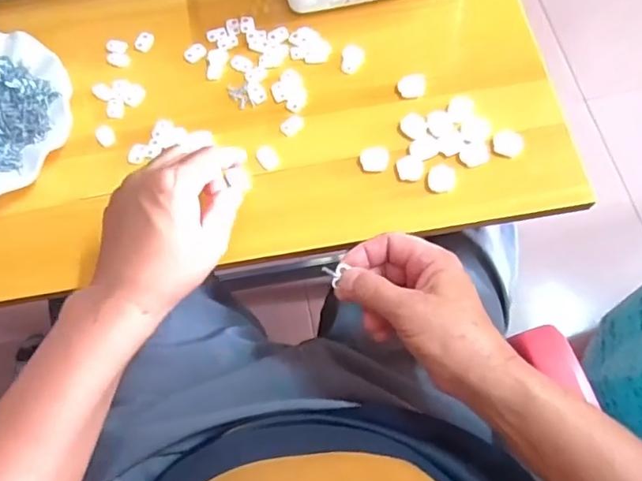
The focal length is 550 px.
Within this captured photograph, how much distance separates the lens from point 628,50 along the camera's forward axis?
1059 millimetres

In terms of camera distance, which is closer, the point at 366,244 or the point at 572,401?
the point at 572,401

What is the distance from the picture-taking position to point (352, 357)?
0.471 metres

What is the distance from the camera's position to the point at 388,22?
1.705 feet

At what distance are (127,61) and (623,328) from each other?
0.555 m

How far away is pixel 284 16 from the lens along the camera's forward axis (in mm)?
526

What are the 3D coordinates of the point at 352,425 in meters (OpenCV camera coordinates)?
(0.023, 0.135, 0.397)

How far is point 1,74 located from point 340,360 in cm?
39.5

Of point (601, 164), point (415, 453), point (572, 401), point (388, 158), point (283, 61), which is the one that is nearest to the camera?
point (572, 401)

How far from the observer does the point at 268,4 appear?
534 millimetres

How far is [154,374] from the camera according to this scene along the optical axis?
0.446 metres

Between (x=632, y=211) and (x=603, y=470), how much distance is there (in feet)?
2.615

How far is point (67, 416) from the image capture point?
314 mm

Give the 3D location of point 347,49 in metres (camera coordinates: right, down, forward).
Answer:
(0.024, -0.174, 0.499)

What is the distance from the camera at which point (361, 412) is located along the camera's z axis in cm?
40.6

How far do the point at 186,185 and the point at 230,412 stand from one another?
0.184m

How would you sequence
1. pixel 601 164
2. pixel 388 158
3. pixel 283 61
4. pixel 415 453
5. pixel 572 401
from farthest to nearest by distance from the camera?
pixel 601 164 → pixel 283 61 → pixel 388 158 → pixel 415 453 → pixel 572 401

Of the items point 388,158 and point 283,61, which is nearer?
point 388,158

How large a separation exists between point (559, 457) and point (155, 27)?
1.620 feet

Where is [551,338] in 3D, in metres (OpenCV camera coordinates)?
(0.174, 0.074, 0.412)

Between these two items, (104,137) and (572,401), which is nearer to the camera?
(572,401)

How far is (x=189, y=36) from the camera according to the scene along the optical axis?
0.522 m

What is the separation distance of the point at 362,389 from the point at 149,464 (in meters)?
0.175
